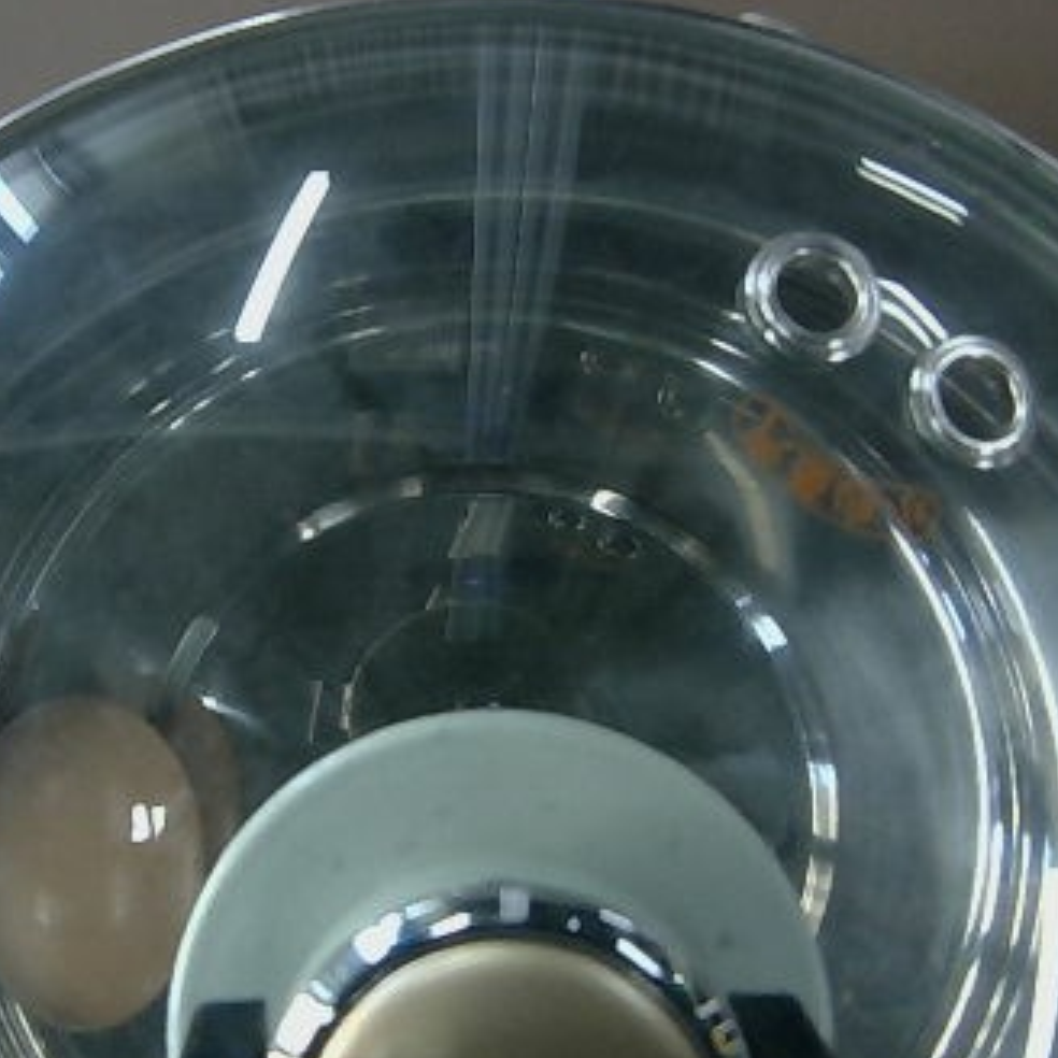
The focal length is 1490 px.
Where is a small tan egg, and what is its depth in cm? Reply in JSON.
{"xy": [85, 824], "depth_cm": 26.0}
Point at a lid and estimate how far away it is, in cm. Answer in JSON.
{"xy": [627, 369], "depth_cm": 26.1}
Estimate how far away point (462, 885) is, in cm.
14.7
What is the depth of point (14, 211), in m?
0.201
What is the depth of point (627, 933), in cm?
14.2
